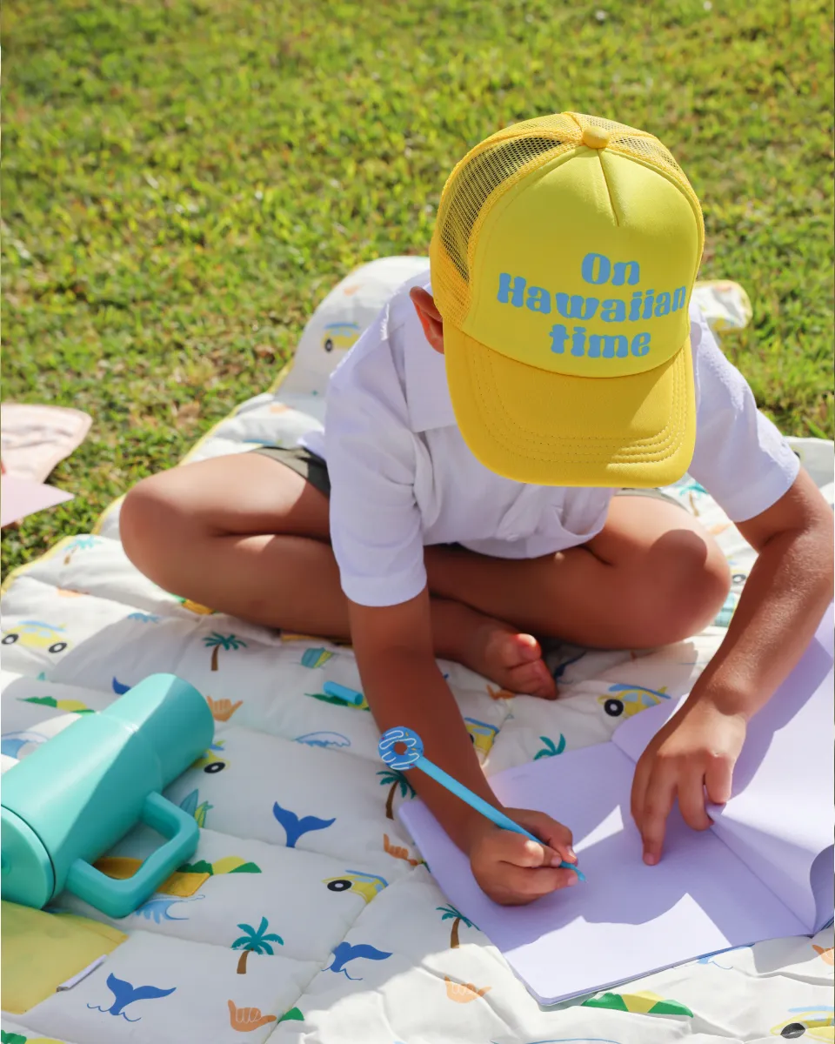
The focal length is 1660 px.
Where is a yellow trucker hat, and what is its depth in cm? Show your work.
Pixel: (571, 304)
Edge pixels: (555, 116), (586, 482)
Span in pixels = sqrt((586 - 555)^2 + (482 - 116)^2) = 367 px
Actual span ≈ 20.8 cm
Distance = focal length * actual span / span in pixels = 1660 * 20.8 / 367 = 94.1 cm
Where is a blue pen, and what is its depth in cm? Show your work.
Pixel: (445, 779)
Edge pixels: (381, 736), (584, 878)
Span in pixels = sqrt((584 - 381)^2 + (878 - 736)^2) = 248 px
Actual span ≈ 14.8 cm
Distance = focal length * actual span / span in pixels = 1660 * 14.8 / 248 = 99.1 cm
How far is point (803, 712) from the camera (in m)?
1.093
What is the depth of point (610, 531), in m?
1.201
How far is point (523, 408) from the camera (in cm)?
95.2
